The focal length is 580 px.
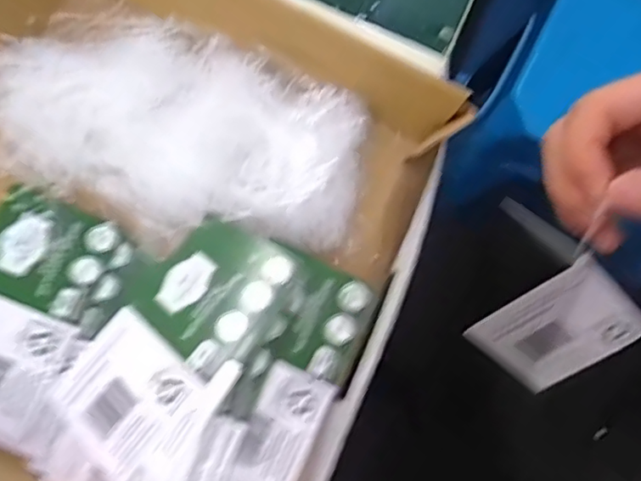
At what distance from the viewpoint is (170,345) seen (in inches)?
12.19

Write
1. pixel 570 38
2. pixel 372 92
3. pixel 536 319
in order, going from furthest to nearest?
pixel 570 38, pixel 372 92, pixel 536 319

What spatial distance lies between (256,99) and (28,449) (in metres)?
0.234

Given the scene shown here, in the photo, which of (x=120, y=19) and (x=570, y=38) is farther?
(x=570, y=38)

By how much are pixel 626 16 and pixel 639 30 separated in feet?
0.083

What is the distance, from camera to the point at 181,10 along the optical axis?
0.365 meters

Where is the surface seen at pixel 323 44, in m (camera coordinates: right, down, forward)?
(0.002, -0.119, 0.346)

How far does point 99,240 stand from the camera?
334mm

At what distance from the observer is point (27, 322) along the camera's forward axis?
0.320m

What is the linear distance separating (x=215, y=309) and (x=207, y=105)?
122 mm

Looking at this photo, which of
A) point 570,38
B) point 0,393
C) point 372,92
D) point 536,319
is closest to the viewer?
point 536,319

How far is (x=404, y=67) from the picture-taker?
344 mm

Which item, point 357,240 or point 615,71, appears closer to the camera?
point 357,240

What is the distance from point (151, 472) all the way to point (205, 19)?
26.8cm

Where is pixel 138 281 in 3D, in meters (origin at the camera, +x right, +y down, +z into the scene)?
(-0.104, 0.023, 0.329)

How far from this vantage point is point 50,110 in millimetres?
321

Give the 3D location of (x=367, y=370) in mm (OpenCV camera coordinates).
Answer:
(29, 82, 374)

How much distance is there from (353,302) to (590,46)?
2.153 feet

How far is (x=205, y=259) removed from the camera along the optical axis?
325 millimetres

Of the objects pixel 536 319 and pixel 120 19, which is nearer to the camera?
pixel 536 319

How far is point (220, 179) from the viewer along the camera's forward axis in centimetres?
33.6

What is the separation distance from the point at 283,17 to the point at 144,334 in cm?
20.2

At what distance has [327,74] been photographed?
357 mm
